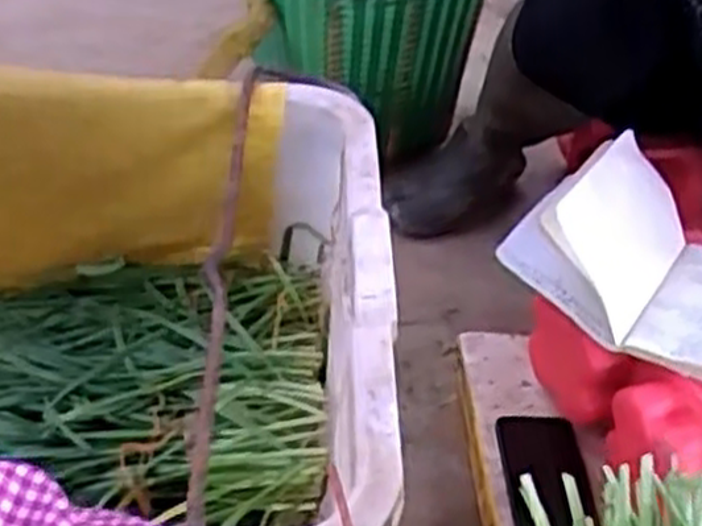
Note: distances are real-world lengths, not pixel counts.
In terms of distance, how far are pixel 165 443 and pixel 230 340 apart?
0.373 feet

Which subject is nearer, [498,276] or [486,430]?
[486,430]

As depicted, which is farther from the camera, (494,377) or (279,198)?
(494,377)

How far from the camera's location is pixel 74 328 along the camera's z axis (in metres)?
0.840

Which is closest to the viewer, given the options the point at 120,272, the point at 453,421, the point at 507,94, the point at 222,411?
the point at 222,411

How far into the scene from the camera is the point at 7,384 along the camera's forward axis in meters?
0.784

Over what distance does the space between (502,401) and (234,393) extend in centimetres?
34.8

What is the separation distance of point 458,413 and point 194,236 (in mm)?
334

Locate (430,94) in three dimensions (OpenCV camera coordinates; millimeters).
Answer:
(112, -237, 1383)

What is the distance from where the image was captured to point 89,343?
0.820m

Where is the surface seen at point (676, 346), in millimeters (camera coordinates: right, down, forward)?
(275, 70, 820)

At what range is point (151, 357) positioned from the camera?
789mm

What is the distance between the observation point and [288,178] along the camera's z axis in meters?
0.832

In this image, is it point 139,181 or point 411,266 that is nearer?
point 139,181

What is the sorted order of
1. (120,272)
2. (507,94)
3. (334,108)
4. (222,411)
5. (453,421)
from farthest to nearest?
(507,94)
(453,421)
(120,272)
(334,108)
(222,411)

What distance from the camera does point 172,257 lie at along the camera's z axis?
0.881m

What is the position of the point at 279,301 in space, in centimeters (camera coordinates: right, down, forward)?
(-6.0, 3.2, 83.8)

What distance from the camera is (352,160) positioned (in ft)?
2.466

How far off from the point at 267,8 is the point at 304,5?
1.99 inches

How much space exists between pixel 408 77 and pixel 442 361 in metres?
0.427

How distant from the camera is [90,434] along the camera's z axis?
727 mm

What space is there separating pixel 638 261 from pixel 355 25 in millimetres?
497

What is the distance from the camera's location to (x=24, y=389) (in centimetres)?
77.5
